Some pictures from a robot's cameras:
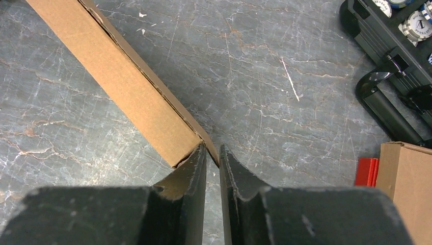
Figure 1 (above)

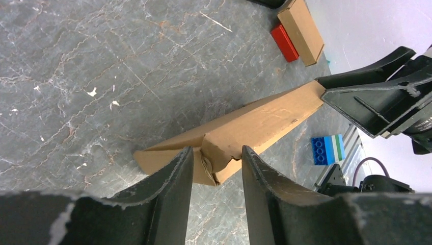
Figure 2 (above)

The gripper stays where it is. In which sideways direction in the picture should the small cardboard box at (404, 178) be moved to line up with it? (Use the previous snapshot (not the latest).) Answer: Left
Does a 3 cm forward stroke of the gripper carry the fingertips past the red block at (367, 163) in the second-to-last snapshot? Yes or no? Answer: No
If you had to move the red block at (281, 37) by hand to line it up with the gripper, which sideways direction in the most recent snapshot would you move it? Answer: Left
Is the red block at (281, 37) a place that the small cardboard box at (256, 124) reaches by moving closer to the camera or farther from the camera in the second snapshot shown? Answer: Farther
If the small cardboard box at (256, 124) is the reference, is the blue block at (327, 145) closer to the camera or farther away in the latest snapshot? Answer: Farther
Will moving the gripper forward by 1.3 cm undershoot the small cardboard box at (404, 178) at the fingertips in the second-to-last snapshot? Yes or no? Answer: Yes
